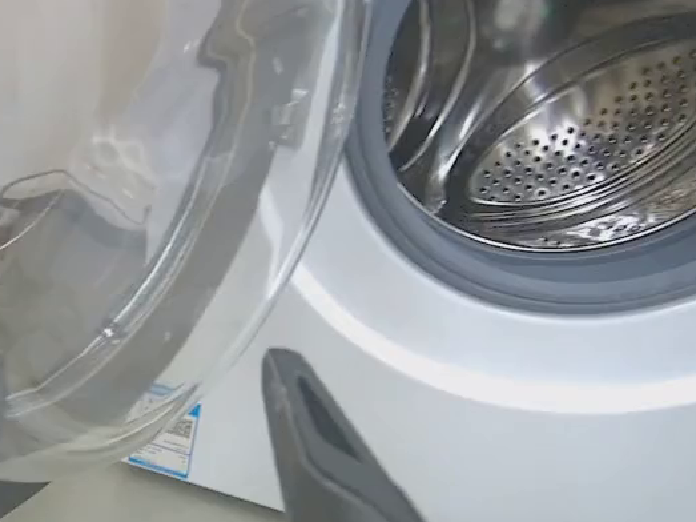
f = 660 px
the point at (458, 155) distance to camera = 90.4 centimetres
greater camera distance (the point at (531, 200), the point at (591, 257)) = the point at (531, 200)
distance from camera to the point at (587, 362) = 58.2 centimetres
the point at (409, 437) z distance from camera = 60.8 centimetres
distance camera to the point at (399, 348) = 58.6 centimetres
